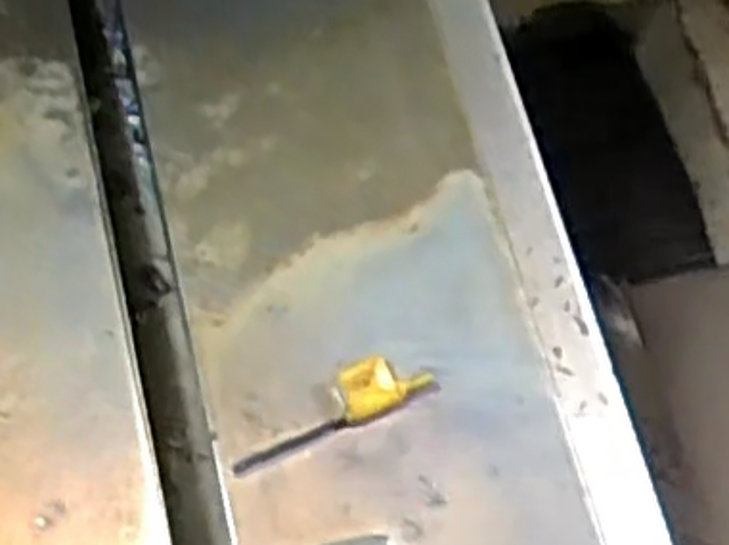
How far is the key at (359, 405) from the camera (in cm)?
40.0
